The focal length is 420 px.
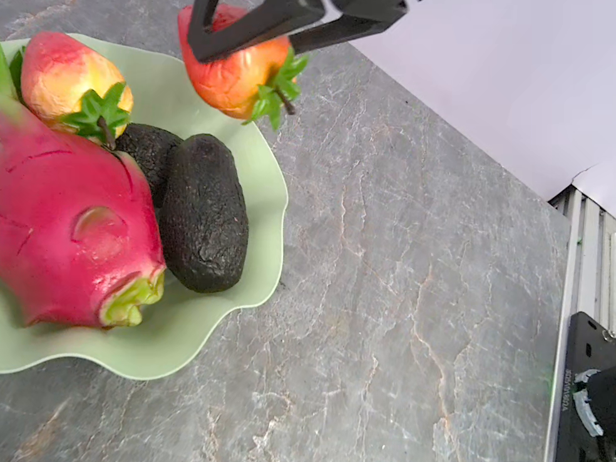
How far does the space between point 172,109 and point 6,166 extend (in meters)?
0.141

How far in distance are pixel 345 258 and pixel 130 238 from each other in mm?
201

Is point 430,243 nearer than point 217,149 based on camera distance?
No

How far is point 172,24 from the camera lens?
0.437 m

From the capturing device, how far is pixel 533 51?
0.530m

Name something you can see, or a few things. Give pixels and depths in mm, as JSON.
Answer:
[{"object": "table", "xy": [321, 405], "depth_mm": 284}]

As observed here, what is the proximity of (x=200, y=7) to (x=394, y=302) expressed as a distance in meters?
0.256

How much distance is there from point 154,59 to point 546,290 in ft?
1.415

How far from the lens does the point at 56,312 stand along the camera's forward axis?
0.641ft

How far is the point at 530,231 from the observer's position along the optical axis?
0.510 m

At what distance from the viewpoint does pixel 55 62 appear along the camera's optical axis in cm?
21.7

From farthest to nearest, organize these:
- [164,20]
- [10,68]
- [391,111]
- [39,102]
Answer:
[391,111]
[164,20]
[10,68]
[39,102]

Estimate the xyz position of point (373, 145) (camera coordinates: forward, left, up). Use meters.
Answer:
(0.470, -0.069, 0.085)

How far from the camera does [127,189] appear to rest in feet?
0.695

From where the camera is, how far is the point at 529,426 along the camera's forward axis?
0.352 meters

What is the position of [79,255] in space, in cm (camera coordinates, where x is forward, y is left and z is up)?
(18.7, 10.6, -1.1)

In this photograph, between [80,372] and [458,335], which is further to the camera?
[458,335]

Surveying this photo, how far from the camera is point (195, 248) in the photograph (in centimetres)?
22.8
